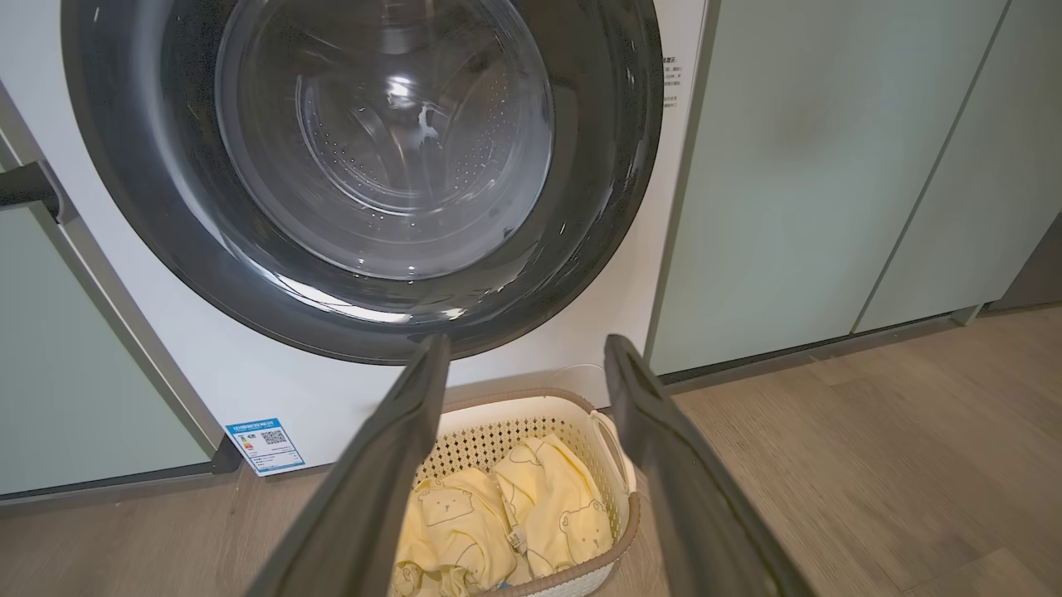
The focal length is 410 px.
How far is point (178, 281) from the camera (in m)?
0.40
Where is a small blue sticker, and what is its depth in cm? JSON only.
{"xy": [260, 436], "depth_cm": 53.8}
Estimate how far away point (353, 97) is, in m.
0.36
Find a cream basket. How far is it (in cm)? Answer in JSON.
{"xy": [484, 424], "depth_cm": 55.0}
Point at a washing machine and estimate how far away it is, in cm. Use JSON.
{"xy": [367, 175], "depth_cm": 40.5}
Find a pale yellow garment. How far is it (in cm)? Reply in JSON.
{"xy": [554, 508], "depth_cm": 46.2}
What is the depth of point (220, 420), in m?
0.51
